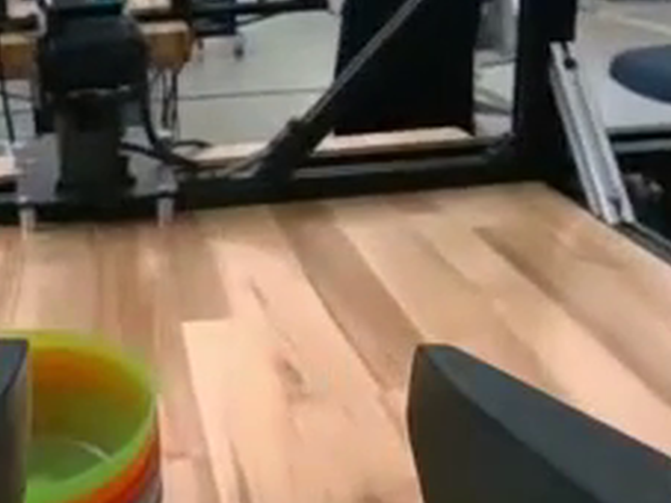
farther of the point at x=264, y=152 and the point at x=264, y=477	the point at x=264, y=152
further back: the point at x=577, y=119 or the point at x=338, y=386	the point at x=577, y=119
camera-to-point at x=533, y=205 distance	772 millimeters
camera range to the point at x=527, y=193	803 millimeters
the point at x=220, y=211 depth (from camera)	756 millimeters
